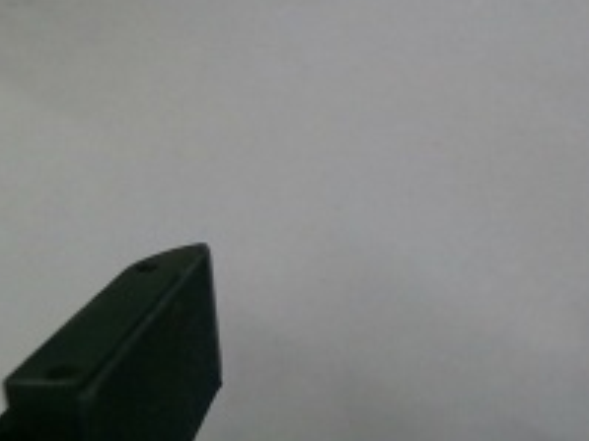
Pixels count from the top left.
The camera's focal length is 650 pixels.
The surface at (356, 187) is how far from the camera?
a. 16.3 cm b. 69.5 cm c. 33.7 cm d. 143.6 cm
a
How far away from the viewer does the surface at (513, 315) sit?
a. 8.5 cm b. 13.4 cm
b
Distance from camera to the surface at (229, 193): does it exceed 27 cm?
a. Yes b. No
b
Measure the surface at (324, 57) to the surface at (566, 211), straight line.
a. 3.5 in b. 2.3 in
a
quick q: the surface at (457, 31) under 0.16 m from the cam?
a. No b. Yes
a
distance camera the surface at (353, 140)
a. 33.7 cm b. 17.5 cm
b
